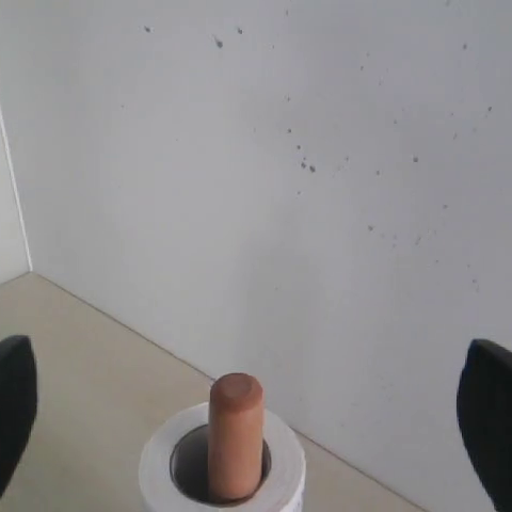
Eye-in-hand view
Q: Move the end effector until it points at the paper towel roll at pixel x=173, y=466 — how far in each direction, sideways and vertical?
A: left: 38 mm / down: 121 mm
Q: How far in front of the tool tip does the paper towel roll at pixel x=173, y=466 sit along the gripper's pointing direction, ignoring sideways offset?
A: 97 mm
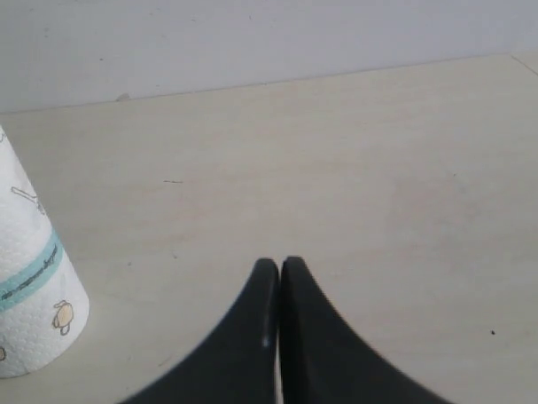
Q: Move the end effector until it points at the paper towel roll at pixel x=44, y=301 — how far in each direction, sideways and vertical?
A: left: 157 mm / down: 112 mm
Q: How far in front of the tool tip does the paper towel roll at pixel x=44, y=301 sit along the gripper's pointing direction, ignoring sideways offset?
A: 147 mm
